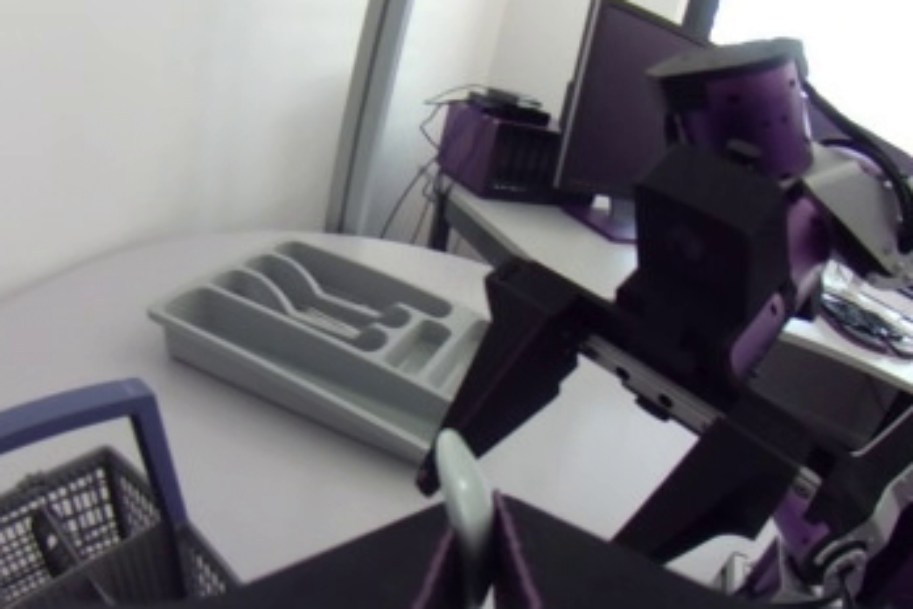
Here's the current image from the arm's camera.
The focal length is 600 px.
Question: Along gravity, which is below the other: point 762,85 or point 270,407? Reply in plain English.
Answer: Point 270,407 is lower.

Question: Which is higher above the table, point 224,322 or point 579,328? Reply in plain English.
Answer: It's point 579,328.

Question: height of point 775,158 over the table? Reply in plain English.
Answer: It's 35.8 centimetres up.

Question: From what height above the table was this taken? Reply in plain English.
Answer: It's 36.3 centimetres up.

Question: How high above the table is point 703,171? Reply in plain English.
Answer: Its height is 34.6 centimetres.

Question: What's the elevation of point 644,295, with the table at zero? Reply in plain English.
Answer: It's 29.6 centimetres up.

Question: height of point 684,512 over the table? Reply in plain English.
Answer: Its height is 25.8 centimetres.

